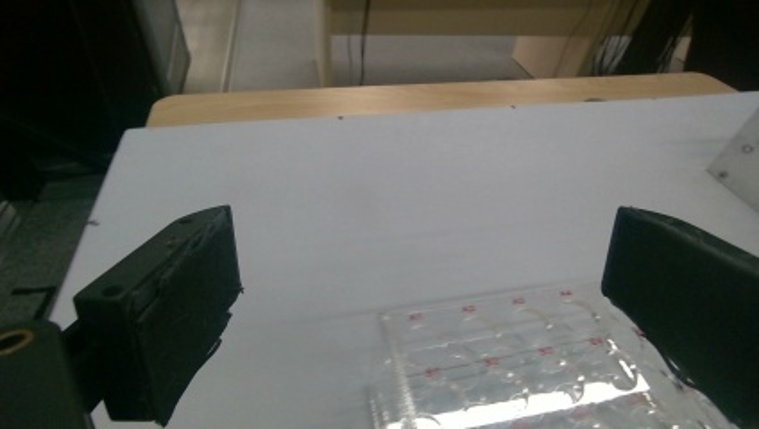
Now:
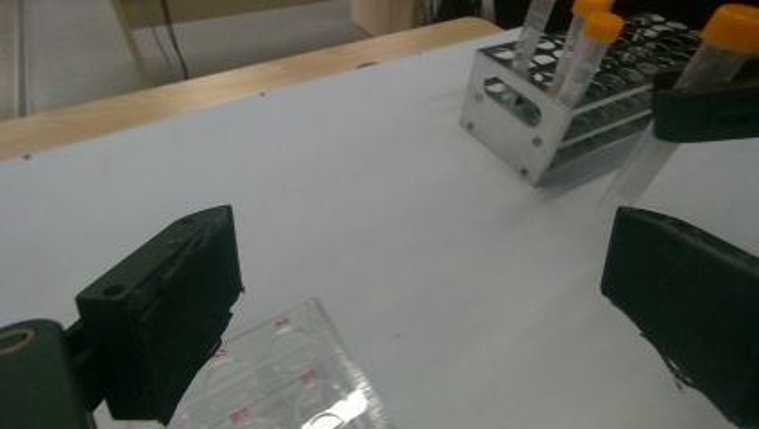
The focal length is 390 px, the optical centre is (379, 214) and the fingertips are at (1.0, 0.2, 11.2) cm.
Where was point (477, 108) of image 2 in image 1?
[740, 158]
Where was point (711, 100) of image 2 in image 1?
out of view
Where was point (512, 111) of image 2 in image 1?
out of view
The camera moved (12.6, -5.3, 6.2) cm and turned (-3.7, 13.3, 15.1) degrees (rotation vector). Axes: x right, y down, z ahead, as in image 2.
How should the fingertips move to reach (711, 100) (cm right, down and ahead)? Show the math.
Match in image 1: out of view, so can't triangulate
Depth ≈ 15.5 cm
Right of the camera ≈ 13.4 cm
Down from the camera ≈ -4.6 cm
From the fingertips = (right, down, depth) − fingertips = (13.4, -4.6, 15.5) − (1.0, 0.2, 11.2) = (12.4, -4.8, 4.3) cm
If I closed now, would that point be between the fingertips? no
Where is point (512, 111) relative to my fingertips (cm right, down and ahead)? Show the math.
Match in image 1: out of view, so can't triangulate
Depth ≈ 31.4 cm
Right of the camera = (x − centre x) × depth / focal length = (512 − 379) × 31.4 / 390 = 10.7 cm
Down from the camera = (y − centre y) × depth / focal length = (111 − 214) × 31.4 / 390 = -8.3 cm
From the fingertips = (right, down, depth) − fingertips = (10.7, -8.3, 31.4) − (1.0, 0.2, 11.2) = (9.7, -8.5, 20.2) cm
If I closed now, would that point be between the fingertips? no
